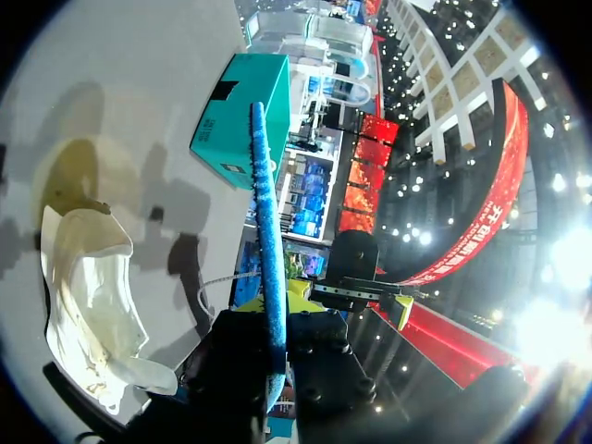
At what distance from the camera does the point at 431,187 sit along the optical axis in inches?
184.62

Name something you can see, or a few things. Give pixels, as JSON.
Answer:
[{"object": "insole", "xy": [265, 203]}, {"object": "shoe", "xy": [88, 287]}]

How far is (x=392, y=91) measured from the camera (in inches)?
235.40

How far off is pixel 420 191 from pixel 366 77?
160.96 inches

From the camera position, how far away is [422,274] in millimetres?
3961

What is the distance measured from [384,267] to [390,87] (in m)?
7.33

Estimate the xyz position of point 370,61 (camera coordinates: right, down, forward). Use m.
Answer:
(2.865, -5.542, 4.670)

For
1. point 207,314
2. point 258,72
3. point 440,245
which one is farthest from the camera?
point 440,245

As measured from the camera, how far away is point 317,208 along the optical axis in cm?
669.4

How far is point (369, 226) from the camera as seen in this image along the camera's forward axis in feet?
21.80

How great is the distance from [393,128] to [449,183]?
3299 millimetres

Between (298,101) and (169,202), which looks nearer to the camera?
(169,202)

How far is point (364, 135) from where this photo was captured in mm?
6303

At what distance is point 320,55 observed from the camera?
161.69 inches

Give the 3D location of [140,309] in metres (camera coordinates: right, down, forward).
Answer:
(-0.276, 0.166, 0.259)

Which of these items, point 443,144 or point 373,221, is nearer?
point 443,144

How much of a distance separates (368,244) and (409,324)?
190.40 inches

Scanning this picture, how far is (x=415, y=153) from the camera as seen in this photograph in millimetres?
5461
